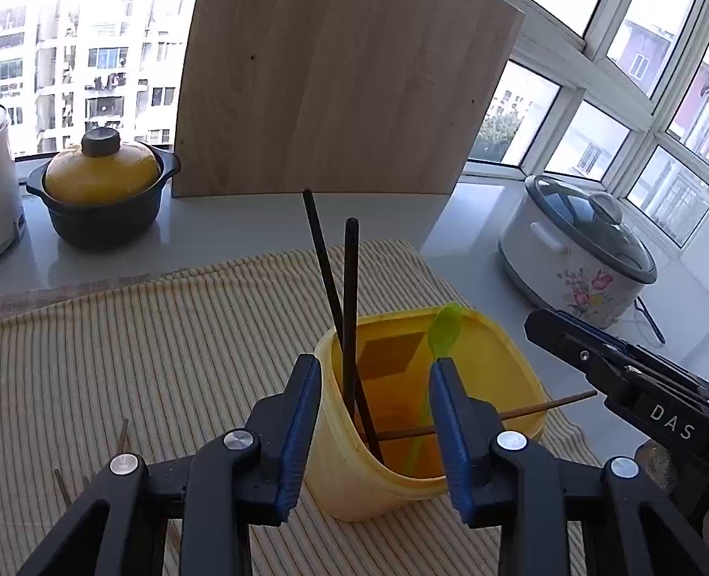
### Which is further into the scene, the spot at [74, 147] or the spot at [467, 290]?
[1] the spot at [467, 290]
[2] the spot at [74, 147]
1

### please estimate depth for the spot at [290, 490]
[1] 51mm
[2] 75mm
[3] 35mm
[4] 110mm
2

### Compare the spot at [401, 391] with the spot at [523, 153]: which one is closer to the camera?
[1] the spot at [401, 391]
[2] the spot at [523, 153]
1

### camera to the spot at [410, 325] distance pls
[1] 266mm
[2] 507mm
1

